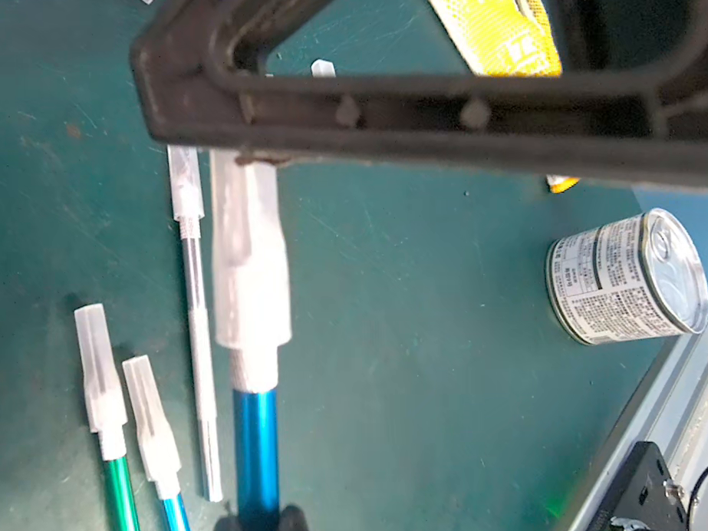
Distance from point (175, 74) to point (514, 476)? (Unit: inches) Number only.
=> 11.6
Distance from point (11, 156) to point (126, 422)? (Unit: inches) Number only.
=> 3.7
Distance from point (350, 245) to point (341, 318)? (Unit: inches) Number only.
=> 1.3
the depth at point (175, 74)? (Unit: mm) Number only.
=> 80
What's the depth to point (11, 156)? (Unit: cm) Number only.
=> 15.6
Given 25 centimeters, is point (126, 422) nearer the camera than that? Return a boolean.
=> true
